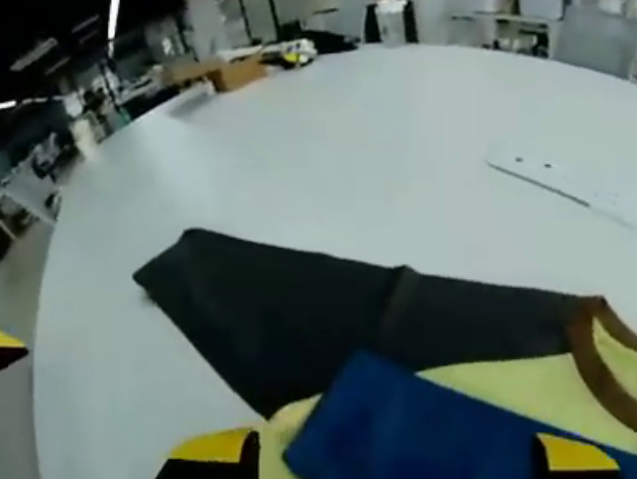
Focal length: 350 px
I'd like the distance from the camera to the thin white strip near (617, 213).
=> 24.0 centimeters.
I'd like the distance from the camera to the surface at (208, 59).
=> 102.2 centimeters.
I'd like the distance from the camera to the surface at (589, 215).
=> 24.9 centimeters.
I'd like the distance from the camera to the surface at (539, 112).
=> 43.5 centimeters.
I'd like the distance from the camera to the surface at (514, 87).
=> 54.3 centimeters.
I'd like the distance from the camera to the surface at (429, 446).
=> 15.3 centimeters.
